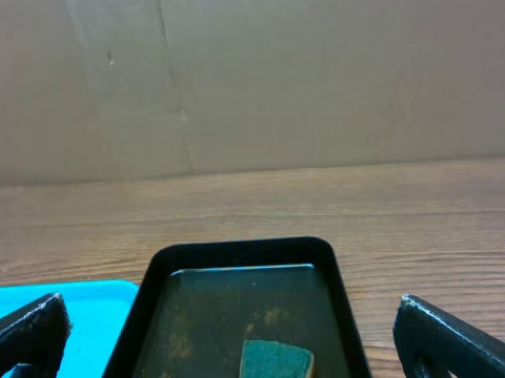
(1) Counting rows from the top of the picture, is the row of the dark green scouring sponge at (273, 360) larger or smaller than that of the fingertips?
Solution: The row number is larger for the dark green scouring sponge at (273, 360).
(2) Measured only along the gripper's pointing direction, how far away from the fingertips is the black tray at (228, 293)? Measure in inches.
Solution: To be level with the black tray at (228, 293), the gripper must still advance 8.0 in.
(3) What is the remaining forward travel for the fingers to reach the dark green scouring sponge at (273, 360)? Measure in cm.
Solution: Moving straight along its axis, the tool tip reaches the level of the dark green scouring sponge at (273, 360) after 10.2 cm.
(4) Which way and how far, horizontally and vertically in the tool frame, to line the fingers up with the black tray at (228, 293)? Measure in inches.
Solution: Aligning the claw with the black tray at (228, 293) in gripper coordinates takes 0.1 in left and 6.9 in down.
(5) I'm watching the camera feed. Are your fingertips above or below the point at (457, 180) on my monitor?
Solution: In the photo, the fingertips are below the point at (457, 180).
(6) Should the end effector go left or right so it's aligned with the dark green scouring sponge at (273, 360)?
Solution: To line up with the dark green scouring sponge at (273, 360), the gripper must shift right.
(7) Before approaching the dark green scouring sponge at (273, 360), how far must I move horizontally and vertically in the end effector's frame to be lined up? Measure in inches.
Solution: To line the gripper up with the dark green scouring sponge at (273, 360) in its own frame, it should move 1.2 in right and 5.8 in down.
